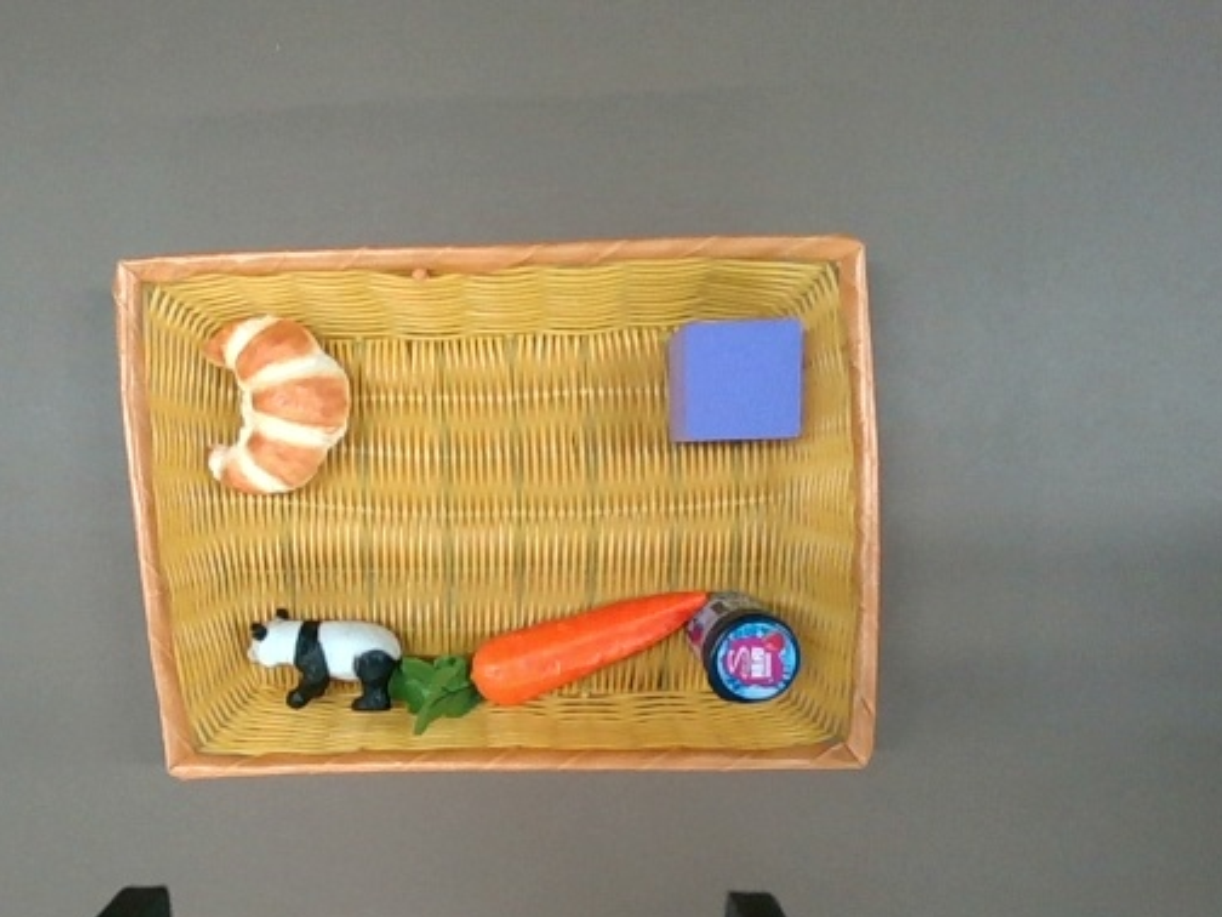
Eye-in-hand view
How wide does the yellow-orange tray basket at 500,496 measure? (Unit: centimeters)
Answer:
27.4 cm
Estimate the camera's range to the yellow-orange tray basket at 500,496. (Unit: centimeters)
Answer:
56.0 cm
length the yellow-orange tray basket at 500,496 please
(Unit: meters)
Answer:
0.395 m
